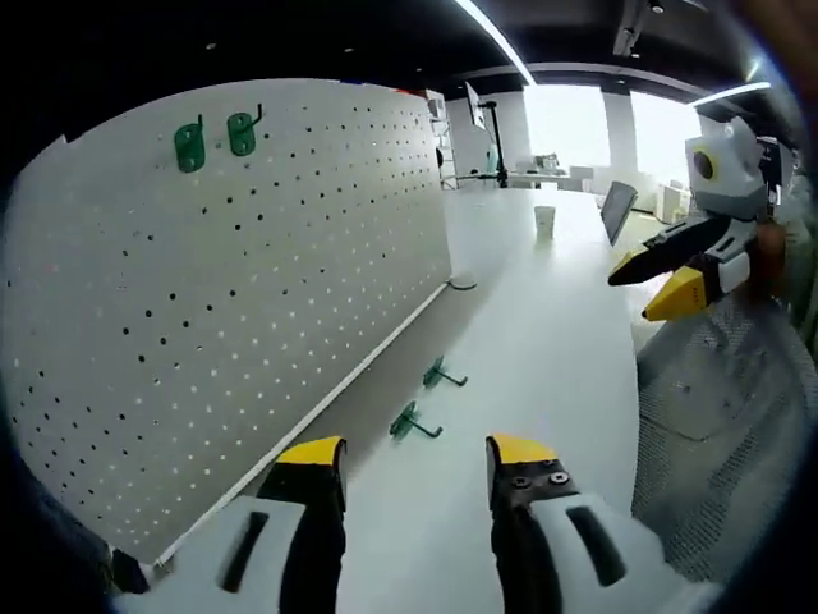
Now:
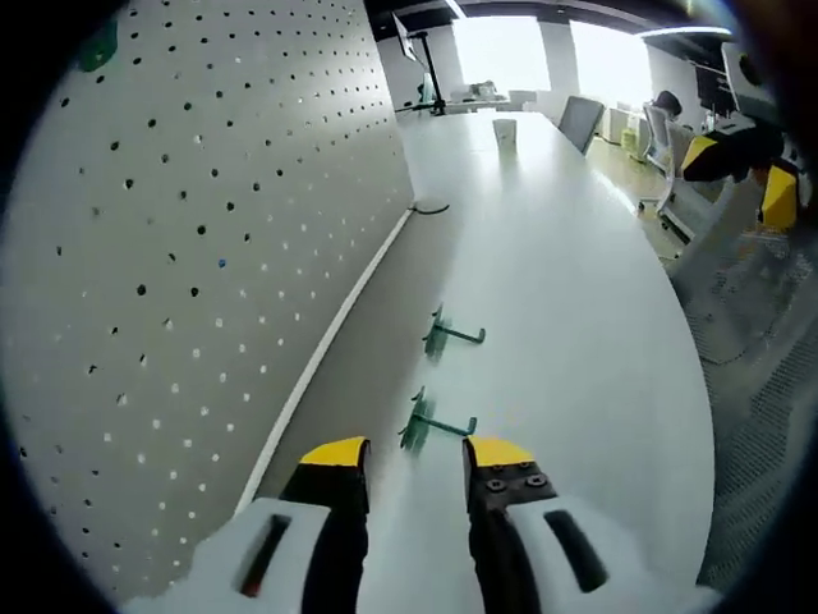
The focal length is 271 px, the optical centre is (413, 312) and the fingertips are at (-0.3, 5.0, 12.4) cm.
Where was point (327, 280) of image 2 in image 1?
[361, 333]
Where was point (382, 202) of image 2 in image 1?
[423, 277]
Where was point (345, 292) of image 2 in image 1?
[370, 348]
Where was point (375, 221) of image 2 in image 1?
[414, 291]
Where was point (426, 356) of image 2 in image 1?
[423, 387]
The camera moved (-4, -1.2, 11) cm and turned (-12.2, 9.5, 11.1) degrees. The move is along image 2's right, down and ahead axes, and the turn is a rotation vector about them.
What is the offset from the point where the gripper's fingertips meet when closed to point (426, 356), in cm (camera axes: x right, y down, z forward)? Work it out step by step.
Same point in image 1: (423, 387)
Lens distortion: small
Corrected for the turn = (423, 387) rotated by (12.2, -9.5, -11.1) degrees = (387, 329)
Parallax in x = 387 − 426 = -39 px
Pixels from centre = 387 − 413 = -26 px
Depth = (focal length × move right − pixels from centre × move ahead) ÷ parallax = (271 × (-4) − (-26) × 11) ÷ (-39) = (-1084 − (-286)) ÷ (-39) = -798 ÷ (-39) = 20.5 cm
Right of the camera = (x − centre x) × depth ÷ focal length = (426 − 413) × 20.5 ÷ 271 = 1.0 cm
Down from the camera = (y − centre y) × depth ÷ focal length = (356 − 312) × 20.5 ÷ 271 = 3.3 cm
Offset = (right, down, depth) − fingertips = (1.0, 3.3, 20.5) − (-0.3, 5.0, 12.4) = (1.3, -1.7, 8.1) cm
Between the fingers? no
